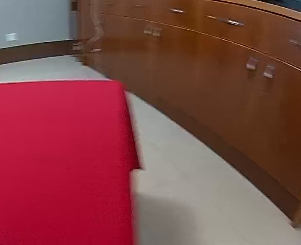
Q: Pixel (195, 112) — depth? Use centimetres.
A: approx. 140.2 centimetres
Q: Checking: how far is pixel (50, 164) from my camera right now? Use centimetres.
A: approx. 32.5 centimetres
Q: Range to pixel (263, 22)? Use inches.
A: approx. 37.8 inches
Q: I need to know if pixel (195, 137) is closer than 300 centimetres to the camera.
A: yes
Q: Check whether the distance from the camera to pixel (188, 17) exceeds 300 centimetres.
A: no
